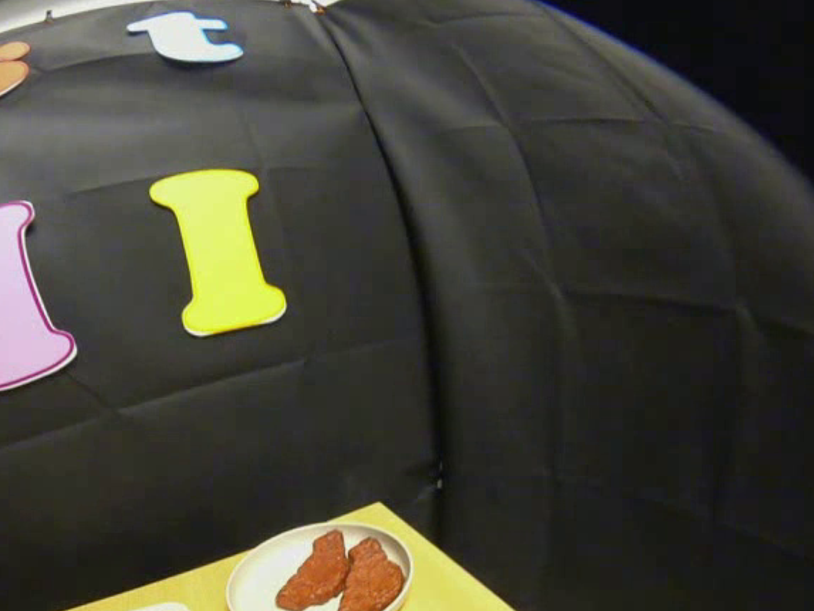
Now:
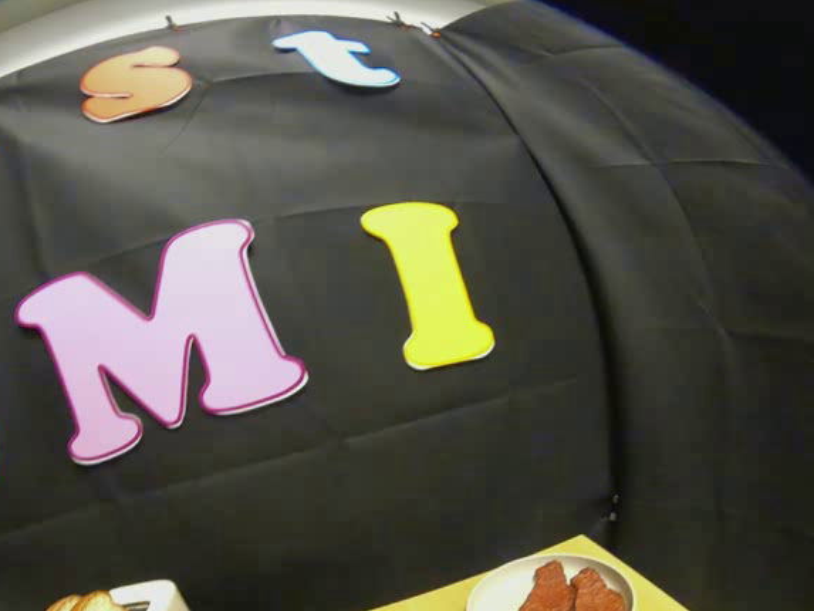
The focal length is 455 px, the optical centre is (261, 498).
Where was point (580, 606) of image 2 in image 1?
[352, 580]
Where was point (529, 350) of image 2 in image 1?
[333, 314]
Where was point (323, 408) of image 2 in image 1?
[98, 380]
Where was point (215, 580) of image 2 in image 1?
[1, 558]
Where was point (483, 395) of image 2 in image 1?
[274, 360]
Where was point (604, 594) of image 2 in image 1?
[382, 567]
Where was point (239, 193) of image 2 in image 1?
[36, 175]
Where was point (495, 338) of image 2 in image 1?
[287, 302]
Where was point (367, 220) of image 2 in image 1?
[156, 190]
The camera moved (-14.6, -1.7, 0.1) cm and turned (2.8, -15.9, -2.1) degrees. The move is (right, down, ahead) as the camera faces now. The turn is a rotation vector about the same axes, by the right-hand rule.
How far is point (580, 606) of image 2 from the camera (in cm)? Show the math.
In image 1: (352, 580)
Lens distortion: too large to triangulate
Depth by eye ≈ 40.5 cm
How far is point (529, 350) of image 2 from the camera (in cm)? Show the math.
In image 1: (333, 314)
Lens distortion: too large to triangulate
Depth by eye ≈ 63.2 cm
